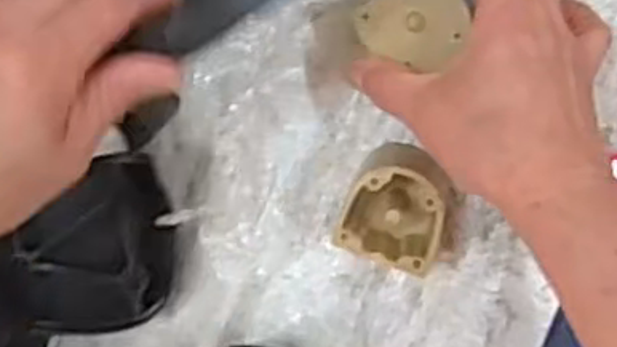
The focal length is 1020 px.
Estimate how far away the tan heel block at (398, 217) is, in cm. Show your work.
Edges: (422, 150), (379, 263)
Actual size: about 5.7 cm
Size in pixels = sqrt((422 - 379)^2 + (263 - 150)^2) = 121 px
Depth = focal length * actual size / size in pixels = 1020 * 5.7 / 121 = 48.0 cm
